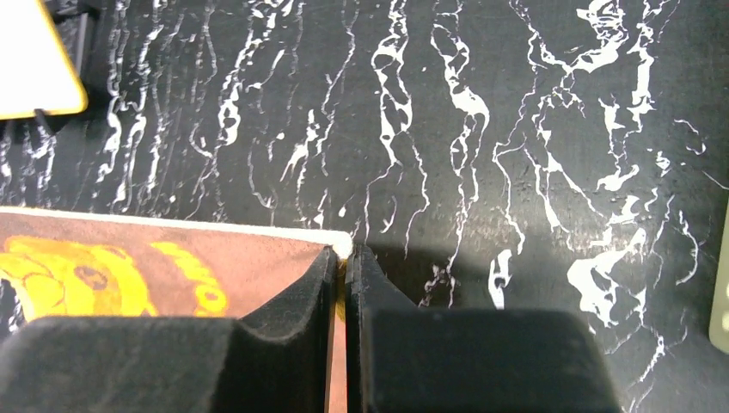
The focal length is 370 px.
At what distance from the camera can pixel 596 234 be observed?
0.22 metres

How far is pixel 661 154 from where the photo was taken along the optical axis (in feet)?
0.69

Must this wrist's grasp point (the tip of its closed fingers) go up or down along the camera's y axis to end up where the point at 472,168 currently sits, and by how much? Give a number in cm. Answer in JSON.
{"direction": "up", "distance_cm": 4.6}

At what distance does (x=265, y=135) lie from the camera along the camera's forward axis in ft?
1.07

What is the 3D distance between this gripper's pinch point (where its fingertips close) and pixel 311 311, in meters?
0.07

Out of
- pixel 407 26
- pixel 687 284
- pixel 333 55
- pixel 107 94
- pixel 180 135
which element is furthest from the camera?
pixel 107 94

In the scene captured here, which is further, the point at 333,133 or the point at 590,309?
the point at 333,133

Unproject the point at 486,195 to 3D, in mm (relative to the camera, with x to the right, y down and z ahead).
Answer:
(81, -10, 249)

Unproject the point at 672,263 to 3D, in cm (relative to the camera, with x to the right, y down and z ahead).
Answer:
(17.1, 3.0, 20.5)

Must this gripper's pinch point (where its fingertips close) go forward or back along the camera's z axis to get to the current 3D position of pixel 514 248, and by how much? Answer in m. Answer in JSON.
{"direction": "forward", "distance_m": 0.089}

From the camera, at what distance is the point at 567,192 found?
22.9cm

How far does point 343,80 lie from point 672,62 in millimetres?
216

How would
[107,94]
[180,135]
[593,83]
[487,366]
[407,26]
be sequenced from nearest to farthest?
[487,366] → [593,83] → [407,26] → [180,135] → [107,94]

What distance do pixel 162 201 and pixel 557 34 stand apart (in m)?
0.37

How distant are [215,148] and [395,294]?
30.7 cm

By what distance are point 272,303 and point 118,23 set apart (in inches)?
19.60

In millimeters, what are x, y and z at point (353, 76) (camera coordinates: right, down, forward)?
(-9, -107, 298)

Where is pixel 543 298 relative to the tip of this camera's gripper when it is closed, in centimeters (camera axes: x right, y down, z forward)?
(11.9, 3.8, 7.9)

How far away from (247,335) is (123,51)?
504 millimetres

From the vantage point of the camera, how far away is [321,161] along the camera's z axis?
30.3cm

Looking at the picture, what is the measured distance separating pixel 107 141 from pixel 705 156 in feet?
1.73

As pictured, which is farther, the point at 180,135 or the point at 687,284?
the point at 180,135

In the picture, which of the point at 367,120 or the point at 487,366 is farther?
the point at 367,120

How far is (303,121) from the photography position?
1.029ft

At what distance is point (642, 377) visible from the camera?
0.20m

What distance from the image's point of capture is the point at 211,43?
36.7 centimetres

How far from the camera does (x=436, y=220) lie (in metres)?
0.26
